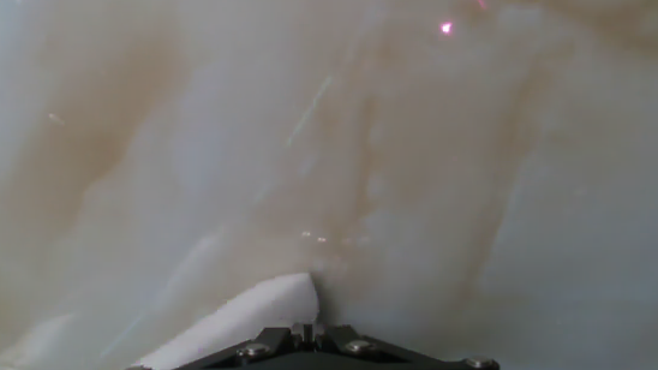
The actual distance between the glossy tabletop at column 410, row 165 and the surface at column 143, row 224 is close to 5 in.
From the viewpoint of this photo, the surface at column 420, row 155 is 10 in away.
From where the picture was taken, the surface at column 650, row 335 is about 10 in away.
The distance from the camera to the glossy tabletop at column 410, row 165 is 10 in.
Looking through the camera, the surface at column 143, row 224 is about 11 in away.
